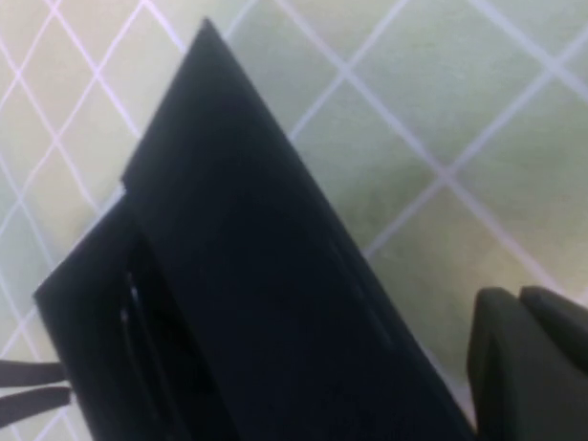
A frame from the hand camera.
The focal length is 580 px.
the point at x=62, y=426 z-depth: 0.25 metres
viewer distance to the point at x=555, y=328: 0.10 metres
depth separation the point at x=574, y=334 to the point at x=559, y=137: 0.05 metres
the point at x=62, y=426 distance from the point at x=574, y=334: 0.23 metres
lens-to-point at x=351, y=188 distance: 0.18 metres
